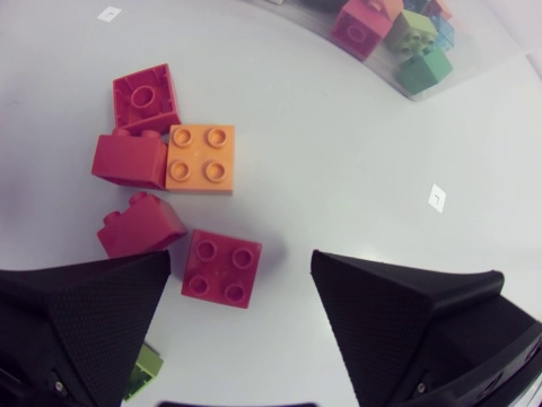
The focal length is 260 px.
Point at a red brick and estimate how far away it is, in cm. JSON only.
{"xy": [221, 268], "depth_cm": 10.9}
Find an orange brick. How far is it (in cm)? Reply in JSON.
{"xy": [200, 157], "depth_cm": 11.6}
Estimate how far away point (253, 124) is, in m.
0.140
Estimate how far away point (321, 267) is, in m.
0.098
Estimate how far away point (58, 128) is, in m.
0.134
